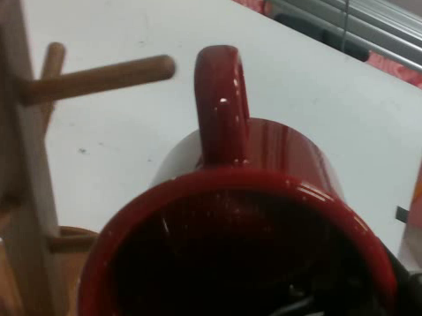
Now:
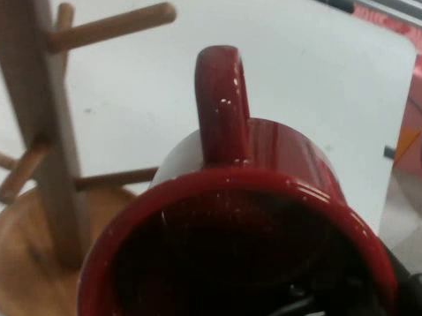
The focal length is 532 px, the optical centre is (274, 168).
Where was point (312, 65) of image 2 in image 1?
[324, 114]
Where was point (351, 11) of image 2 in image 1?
[366, 58]
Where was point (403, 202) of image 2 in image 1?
[409, 259]
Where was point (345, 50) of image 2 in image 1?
[360, 100]
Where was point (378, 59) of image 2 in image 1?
[394, 112]
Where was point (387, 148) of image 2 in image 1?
[399, 209]
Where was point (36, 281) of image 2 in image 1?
out of view
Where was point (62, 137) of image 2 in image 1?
[35, 197]
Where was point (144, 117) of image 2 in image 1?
[141, 160]
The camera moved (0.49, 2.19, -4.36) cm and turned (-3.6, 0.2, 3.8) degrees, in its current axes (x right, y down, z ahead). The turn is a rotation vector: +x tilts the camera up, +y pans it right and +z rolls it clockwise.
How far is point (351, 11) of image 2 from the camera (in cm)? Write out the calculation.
Same point in image 1: (366, 58)
Lens distortion: small
With the camera's turn undone = (366, 58) rotated by (3.6, -0.2, -3.8) degrees = (357, 17)
Shift in x = 357 − 351 = 6 px, too small to triangulate
Depth ≈ 103.3 cm
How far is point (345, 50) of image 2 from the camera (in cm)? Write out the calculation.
Same point in image 1: (360, 100)
Lens distortion: small
With the camera's turn undone = (360, 100) rotated by (3.6, -0.2, -3.8) degrees = (353, 60)
Shift in y = 60 − 50 = 10 px
Pixels from centre = 60 − 168 = -108 px
Depth = (focal length × move down − pixels from centre × move ahead) / shift = (532 × 2.19 − (-108) × (-4.36)) / 10 = (1165.08 − 470.88) / 10 = 694.2 / 10 = 69.4 cm
